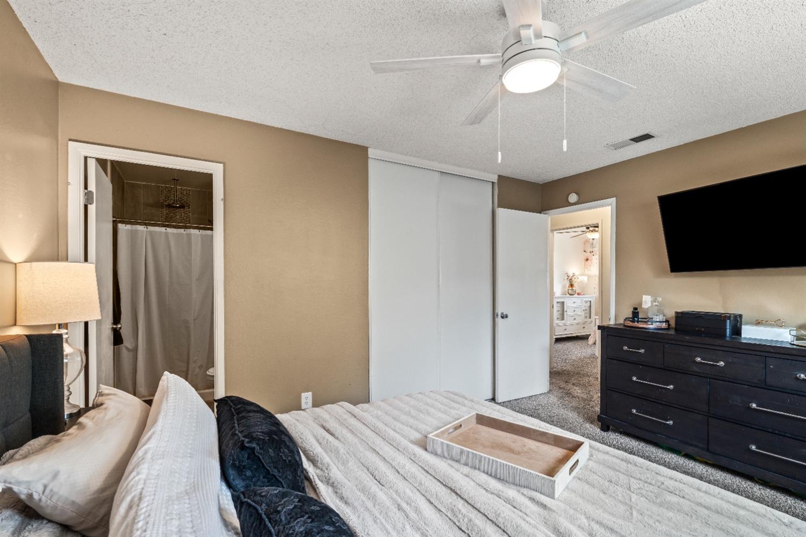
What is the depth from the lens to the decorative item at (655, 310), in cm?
308.0
